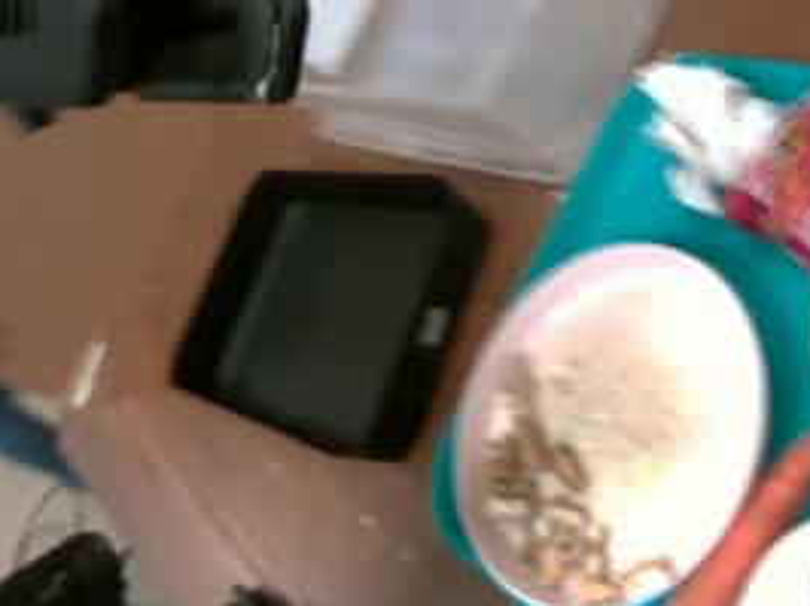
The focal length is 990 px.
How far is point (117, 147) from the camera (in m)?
0.943
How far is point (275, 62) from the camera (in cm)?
13.9
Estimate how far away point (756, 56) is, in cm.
54.9
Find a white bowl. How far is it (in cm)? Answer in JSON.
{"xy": [634, 278], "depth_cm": 52.3}
